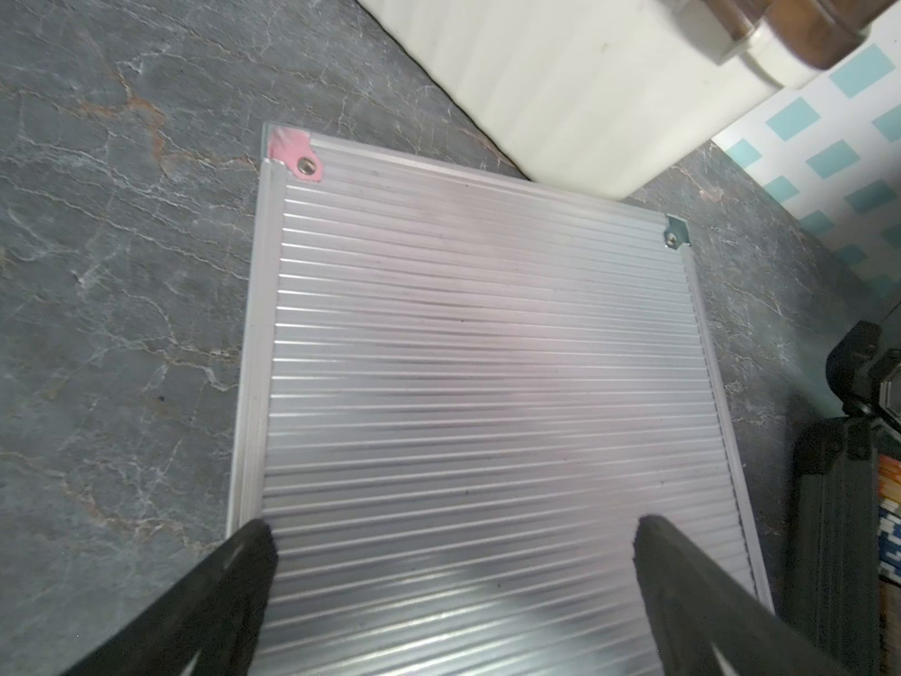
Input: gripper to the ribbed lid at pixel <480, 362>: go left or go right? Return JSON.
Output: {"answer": "right"}
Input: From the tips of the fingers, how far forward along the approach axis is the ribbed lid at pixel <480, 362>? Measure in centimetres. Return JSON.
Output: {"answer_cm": 8.9}
